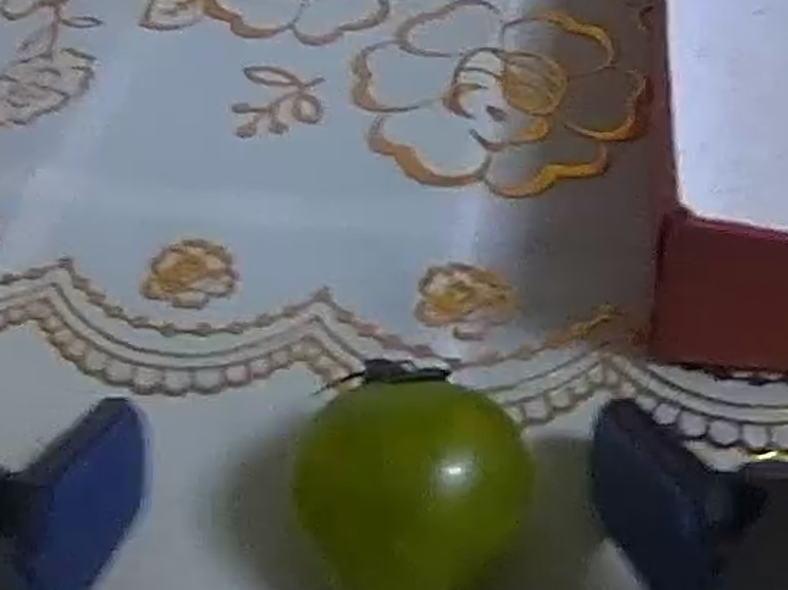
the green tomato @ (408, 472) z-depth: 13 centimeters
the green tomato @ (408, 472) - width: 3 centimeters
